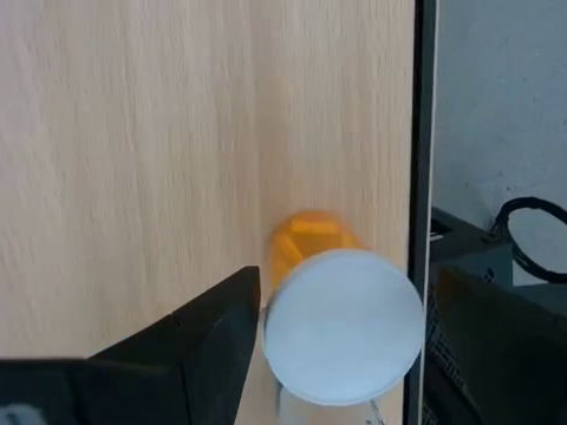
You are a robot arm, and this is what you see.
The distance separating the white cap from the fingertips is 0.6 inches.
